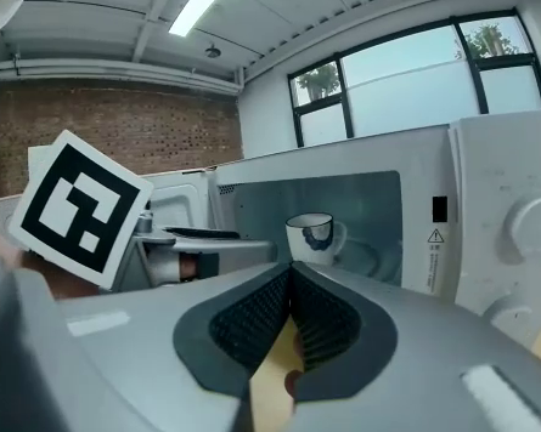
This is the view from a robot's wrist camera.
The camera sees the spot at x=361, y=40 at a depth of 151.2 centimeters.
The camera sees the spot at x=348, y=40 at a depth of 155.5 centimeters.
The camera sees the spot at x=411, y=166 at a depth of 12.0 centimeters.
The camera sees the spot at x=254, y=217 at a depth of 38.6 centimeters.
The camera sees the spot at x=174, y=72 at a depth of 194.4 centimeters.
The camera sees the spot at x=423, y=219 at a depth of 12.7 centimeters.
